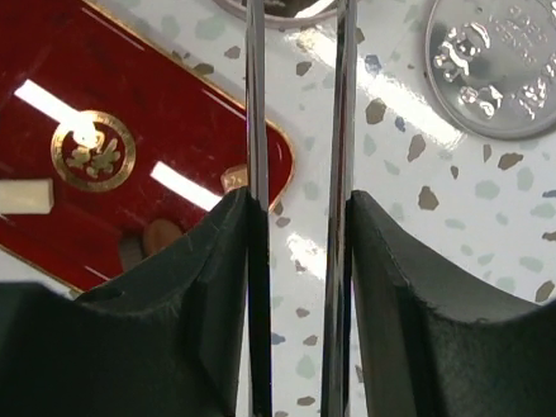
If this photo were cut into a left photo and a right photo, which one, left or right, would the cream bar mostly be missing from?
right
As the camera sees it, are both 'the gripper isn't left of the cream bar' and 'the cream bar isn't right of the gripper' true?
yes
